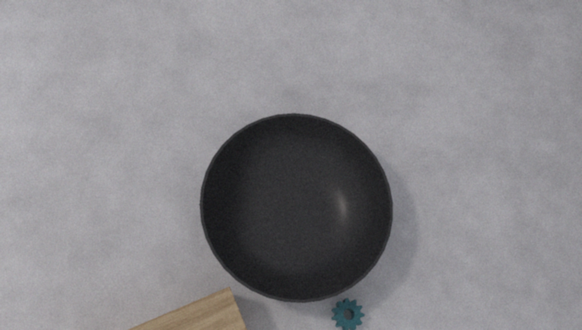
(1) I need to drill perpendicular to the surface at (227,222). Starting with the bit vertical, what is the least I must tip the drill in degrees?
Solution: 41°.
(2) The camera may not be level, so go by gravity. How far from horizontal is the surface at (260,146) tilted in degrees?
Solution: 51°.
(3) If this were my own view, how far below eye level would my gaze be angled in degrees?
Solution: 71°.
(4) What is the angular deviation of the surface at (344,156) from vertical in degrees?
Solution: 38°.
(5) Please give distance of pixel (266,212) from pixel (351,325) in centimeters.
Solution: 14.5 centimeters.
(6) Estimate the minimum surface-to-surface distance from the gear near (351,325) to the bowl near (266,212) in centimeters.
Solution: 2.3 centimeters.
